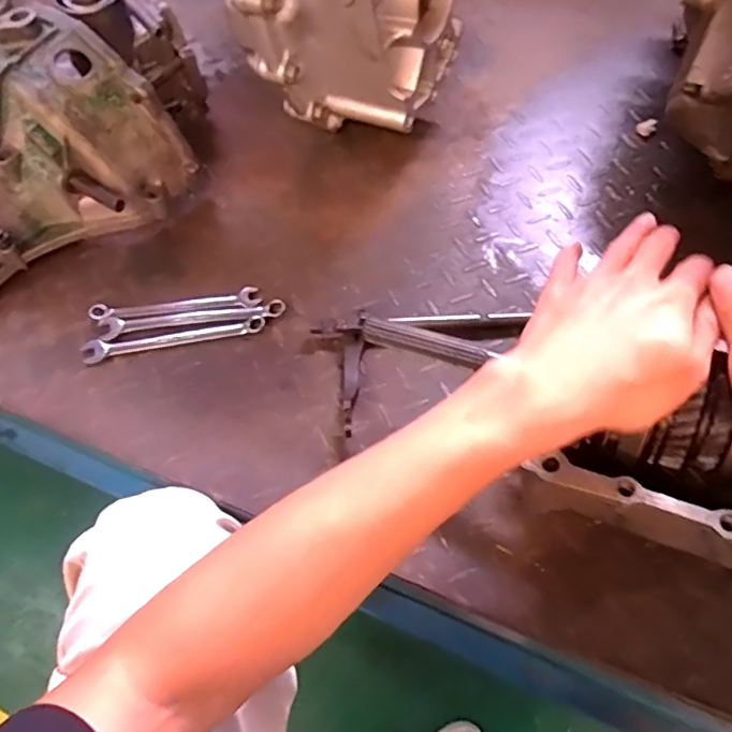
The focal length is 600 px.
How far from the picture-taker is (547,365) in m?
0.309

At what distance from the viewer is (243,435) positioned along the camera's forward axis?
1.617 ft

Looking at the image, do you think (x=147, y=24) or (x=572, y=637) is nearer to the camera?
(x=572, y=637)

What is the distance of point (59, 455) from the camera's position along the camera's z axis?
1028 mm

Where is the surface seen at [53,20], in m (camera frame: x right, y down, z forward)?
(-0.290, -0.320, 0.557)

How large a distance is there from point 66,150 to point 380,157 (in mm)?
306

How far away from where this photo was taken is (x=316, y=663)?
3.995ft

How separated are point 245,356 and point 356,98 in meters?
0.278

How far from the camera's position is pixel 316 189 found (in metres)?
0.634

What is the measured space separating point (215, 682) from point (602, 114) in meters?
0.653

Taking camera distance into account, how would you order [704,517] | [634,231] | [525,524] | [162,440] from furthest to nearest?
[162,440] → [525,524] → [634,231] → [704,517]

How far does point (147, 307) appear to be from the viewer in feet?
1.842

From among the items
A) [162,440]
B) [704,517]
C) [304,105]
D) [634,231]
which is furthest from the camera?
[304,105]

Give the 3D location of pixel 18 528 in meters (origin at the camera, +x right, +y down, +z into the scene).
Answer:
(-0.800, 0.375, 1.384)

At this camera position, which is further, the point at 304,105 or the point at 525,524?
the point at 304,105

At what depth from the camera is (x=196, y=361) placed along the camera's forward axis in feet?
1.767

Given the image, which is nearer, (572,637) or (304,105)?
(572,637)

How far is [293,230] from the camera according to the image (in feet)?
2.001

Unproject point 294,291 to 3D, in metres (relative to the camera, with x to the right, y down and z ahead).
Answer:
(-0.067, -0.070, 0.567)

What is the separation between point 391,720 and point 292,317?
80.4 centimetres

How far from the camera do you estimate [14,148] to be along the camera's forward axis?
0.553 meters

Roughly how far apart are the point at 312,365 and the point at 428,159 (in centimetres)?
28.6
